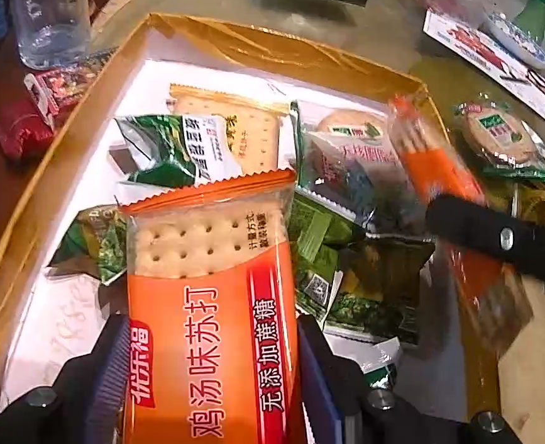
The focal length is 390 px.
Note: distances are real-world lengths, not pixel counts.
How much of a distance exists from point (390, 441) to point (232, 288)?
64 millimetres

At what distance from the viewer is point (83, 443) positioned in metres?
0.06

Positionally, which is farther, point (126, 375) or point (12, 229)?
point (12, 229)

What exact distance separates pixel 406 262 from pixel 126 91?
21.1cm

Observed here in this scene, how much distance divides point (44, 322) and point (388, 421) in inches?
5.96

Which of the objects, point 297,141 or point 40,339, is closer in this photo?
point 40,339

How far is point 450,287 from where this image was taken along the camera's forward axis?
21.1 centimetres

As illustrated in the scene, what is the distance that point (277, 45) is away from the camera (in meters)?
0.27

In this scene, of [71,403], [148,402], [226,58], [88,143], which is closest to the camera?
[71,403]

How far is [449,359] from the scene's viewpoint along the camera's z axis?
18.8 cm

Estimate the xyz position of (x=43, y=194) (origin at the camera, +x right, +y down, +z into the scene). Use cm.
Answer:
(-10.4, -1.3, 15.5)

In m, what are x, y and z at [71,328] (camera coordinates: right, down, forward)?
(-0.090, 0.049, 0.154)

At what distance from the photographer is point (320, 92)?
11.68 inches

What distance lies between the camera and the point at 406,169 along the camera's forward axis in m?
0.17

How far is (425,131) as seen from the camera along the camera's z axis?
6.40 inches

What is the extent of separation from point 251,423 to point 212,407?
0.01 meters

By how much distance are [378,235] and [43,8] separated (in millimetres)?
327

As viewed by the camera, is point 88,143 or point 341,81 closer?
point 88,143

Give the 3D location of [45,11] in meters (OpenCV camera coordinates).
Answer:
(-0.194, -0.193, 0.264)

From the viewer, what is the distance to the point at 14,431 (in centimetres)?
5.5

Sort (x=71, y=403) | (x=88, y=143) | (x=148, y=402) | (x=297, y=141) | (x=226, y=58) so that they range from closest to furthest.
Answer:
(x=71, y=403) < (x=148, y=402) < (x=88, y=143) < (x=297, y=141) < (x=226, y=58)

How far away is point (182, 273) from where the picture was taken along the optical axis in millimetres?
116

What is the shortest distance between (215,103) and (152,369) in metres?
0.18
